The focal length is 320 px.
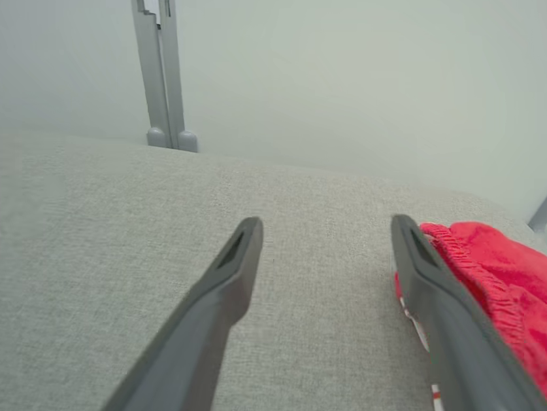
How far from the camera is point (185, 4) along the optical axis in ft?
1.959

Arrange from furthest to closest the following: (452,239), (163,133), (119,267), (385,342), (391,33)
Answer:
(163,133) → (391,33) → (119,267) → (385,342) → (452,239)

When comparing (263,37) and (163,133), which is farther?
(163,133)

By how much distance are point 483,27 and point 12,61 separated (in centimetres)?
93.8

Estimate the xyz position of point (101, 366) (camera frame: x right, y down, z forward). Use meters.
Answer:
(-0.099, 0.093, 0.199)

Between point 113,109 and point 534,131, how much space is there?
95.0 cm

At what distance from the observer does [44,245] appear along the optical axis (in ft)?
0.877

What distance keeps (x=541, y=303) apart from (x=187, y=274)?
0.234 meters

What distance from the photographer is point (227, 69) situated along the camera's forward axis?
659 millimetres

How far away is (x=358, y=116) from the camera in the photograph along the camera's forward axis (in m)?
0.687

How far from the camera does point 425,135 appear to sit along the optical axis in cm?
69.9

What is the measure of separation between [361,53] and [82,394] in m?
0.647

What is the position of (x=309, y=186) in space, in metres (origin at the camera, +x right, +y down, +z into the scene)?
(0.042, -0.022, 0.379)

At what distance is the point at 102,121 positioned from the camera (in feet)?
2.467

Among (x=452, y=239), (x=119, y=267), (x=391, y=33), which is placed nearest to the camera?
(x=452, y=239)

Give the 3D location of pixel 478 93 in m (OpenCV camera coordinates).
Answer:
(0.435, -0.240, 0.635)

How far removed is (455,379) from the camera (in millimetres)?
60

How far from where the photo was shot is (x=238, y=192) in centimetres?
35.2

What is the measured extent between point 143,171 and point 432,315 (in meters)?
0.352

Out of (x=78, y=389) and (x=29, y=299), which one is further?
(x=29, y=299)

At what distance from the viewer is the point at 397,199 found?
0.381 metres

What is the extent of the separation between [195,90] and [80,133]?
0.963ft
